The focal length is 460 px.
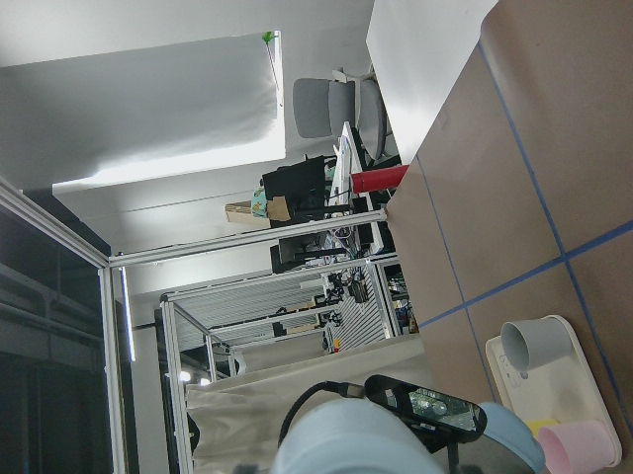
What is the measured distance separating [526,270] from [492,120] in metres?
0.266

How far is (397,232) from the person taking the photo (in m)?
1.470

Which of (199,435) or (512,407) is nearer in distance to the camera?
(512,407)

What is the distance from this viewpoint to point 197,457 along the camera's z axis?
71.25 inches

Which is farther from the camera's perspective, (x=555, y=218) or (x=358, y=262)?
(x=358, y=262)

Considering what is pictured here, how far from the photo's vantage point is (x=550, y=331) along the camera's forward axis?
68.2 cm

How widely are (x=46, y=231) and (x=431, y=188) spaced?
0.930 m

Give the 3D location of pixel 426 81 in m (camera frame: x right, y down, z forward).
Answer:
(0.305, -0.432, 1.280)

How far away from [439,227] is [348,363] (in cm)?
100.9

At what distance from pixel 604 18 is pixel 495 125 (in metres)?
0.280

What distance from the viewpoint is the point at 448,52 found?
1121 mm

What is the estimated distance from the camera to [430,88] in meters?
1.259

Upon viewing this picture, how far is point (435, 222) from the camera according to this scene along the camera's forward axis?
3.739 ft

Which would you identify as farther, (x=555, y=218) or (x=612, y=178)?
(x=555, y=218)

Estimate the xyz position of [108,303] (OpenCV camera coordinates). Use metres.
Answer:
(-0.627, 0.205, 1.370)

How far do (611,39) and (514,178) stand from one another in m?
0.277

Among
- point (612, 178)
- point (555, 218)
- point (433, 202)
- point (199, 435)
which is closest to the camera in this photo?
point (612, 178)

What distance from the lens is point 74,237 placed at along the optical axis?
1207 mm

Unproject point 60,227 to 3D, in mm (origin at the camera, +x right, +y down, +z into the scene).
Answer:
(-634, -19, 1127)

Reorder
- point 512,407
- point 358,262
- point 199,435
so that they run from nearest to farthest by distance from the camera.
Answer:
1. point 512,407
2. point 199,435
3. point 358,262

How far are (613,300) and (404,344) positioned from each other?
141.8 centimetres

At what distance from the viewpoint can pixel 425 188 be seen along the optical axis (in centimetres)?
115.7

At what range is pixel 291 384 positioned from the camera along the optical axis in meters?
1.916
